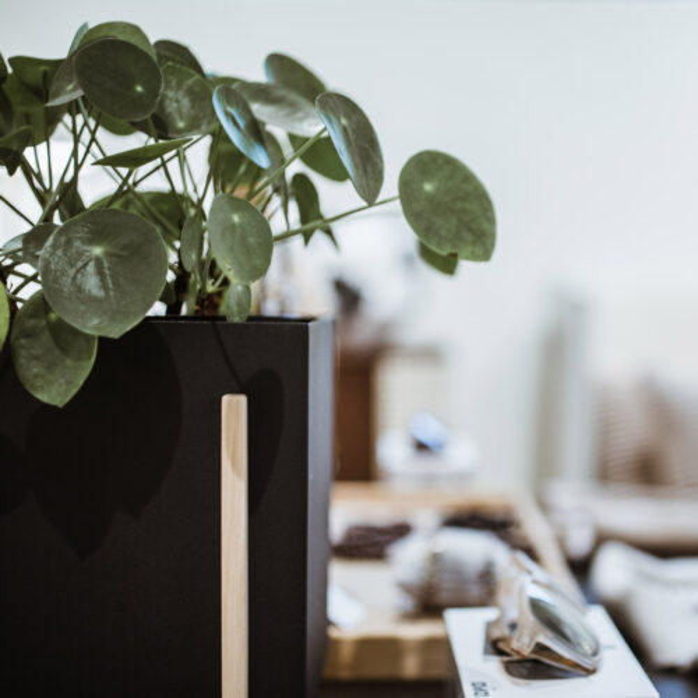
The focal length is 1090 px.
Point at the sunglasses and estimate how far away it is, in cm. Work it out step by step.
Position in the image: (542, 621)
Edge pixels: (501, 577), (589, 673)
Apparent size = sqrt((589 - 501)**2 + (673 - 577)**2) = 130 px
Real size ~ 11.0 cm
Distance from the camera = focal length * real size / apparent size = 1090 * 11.0 / 130 = 92.2 cm
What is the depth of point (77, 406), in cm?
85.5
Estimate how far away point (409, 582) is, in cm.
122.4
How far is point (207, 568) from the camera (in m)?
0.864
